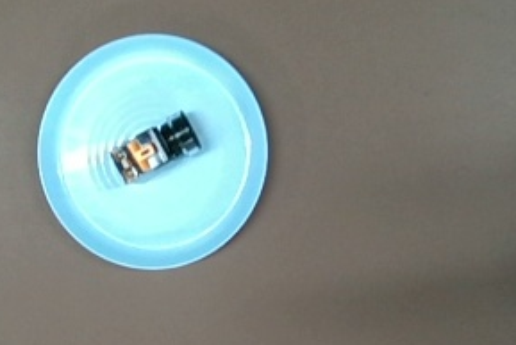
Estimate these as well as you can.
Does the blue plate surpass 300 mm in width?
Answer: No
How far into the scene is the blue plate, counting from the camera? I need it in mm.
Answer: Approx. 567 mm
